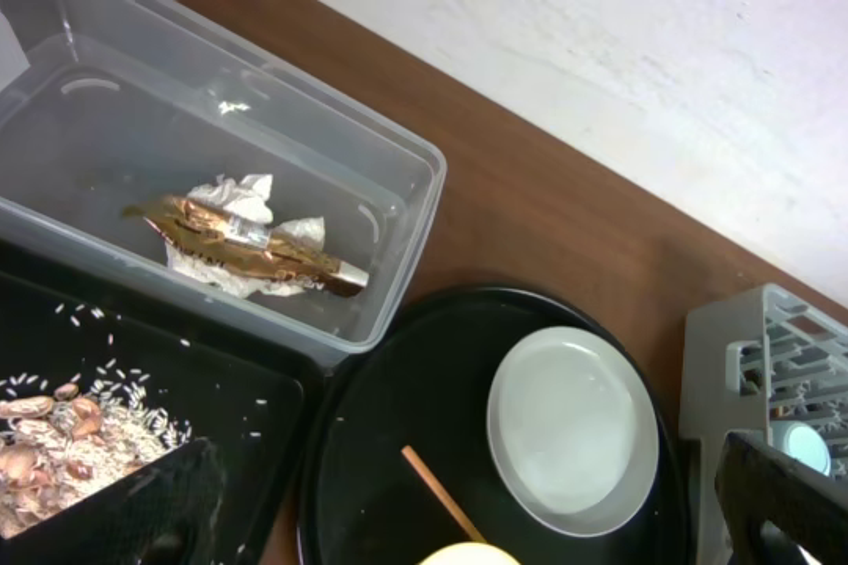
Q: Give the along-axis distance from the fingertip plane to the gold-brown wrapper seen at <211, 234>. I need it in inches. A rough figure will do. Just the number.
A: 11
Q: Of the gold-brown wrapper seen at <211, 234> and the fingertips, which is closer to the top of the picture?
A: The gold-brown wrapper seen at <211, 234>.
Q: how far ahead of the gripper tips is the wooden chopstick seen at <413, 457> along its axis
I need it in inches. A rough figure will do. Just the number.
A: 10
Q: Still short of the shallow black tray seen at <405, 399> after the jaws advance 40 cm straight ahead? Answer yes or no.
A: No.
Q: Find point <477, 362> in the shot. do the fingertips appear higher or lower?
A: Lower.
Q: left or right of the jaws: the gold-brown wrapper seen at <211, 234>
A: left
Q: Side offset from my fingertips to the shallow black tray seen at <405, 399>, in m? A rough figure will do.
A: 0.06 to the left
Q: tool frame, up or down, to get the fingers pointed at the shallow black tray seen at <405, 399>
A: down
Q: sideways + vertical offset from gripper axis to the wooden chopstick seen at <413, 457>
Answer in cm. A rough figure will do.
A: 5 to the left / 24 down
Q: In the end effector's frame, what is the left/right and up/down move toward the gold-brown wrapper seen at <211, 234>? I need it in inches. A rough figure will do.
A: 7 to the left / 2 down
